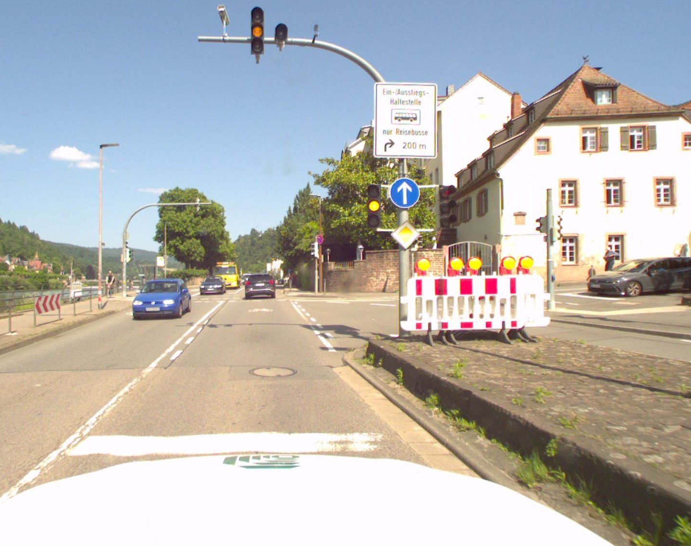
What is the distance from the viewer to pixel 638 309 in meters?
16.6

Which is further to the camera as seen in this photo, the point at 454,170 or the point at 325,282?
the point at 454,170

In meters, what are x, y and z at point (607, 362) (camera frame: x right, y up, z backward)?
(2.97, -1.05, -6.21)

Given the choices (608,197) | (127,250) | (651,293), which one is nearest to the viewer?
(651,293)

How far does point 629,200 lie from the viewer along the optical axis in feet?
98.1

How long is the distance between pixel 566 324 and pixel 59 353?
41.1ft

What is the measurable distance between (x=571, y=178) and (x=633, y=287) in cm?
1063

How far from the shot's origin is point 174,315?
640 inches

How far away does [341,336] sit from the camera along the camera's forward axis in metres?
11.2

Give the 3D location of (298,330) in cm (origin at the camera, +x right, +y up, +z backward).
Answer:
(-130, -147, -1224)

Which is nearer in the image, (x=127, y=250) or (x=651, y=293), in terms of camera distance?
(x=651, y=293)

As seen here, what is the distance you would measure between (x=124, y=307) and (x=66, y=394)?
52.8 ft

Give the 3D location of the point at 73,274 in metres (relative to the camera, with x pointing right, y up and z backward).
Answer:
(-14.37, -0.08, -22.51)

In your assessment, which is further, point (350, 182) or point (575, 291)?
point (350, 182)

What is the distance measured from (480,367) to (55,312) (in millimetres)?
15620

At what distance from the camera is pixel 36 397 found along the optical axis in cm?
537

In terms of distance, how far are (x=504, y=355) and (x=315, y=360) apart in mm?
3181

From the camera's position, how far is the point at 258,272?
26.7m

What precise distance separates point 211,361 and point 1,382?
10.7ft

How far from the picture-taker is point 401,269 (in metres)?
28.8

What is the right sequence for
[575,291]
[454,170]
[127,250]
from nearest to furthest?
[575,291], [127,250], [454,170]

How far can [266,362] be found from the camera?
25.9 feet

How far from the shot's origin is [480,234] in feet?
107
